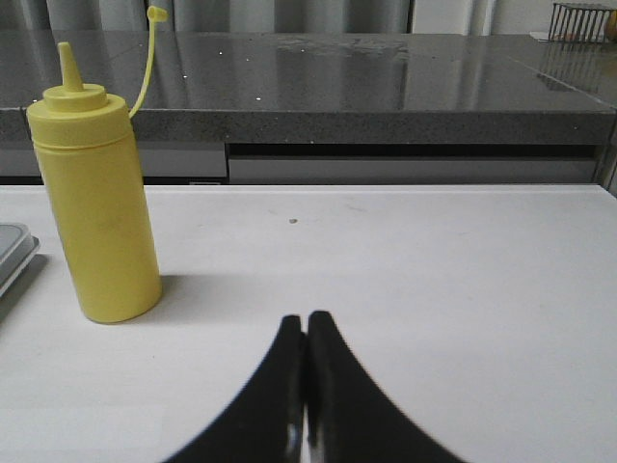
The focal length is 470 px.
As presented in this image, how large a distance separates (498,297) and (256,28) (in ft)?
2.96

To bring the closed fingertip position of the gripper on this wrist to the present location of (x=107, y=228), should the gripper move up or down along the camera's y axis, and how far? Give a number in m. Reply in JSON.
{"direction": "up", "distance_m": 0.027}

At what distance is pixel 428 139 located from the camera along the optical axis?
0.56 meters

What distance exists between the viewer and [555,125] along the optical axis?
54.7cm

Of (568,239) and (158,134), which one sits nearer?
(568,239)

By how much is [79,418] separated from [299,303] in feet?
0.57

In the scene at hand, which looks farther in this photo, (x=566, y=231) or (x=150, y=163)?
(x=150, y=163)

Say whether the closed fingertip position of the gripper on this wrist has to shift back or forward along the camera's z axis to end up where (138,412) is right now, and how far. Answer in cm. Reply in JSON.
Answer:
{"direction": "forward", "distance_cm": 18.4}

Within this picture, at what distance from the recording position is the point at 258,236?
1.600 ft

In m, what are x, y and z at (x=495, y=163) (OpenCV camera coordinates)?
(0.234, -0.070, 0.590)

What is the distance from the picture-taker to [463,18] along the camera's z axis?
41.97 inches

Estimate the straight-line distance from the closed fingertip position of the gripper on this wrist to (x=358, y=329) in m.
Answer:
0.26

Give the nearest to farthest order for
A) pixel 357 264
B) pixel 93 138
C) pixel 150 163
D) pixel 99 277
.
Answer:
pixel 93 138 < pixel 99 277 < pixel 357 264 < pixel 150 163

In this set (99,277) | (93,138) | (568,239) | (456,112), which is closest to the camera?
(93,138)

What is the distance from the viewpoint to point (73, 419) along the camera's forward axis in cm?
29.6

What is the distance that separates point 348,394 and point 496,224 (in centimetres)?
47.5

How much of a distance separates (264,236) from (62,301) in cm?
19.0

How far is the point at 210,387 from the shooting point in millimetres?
318

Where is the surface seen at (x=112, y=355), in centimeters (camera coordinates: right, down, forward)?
(-13.8, 9.6, 34.2)

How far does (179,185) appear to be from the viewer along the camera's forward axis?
592 millimetres

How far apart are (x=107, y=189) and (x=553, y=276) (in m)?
0.38

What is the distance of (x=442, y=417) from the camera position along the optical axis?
0.975 ft

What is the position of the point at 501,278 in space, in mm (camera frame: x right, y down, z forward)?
(174, 51, 424)

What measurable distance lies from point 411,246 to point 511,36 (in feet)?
2.59

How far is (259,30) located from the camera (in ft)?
3.62

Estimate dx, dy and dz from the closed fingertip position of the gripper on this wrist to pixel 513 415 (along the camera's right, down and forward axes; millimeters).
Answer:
(126, 89, 182)

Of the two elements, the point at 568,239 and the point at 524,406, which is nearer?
the point at 524,406
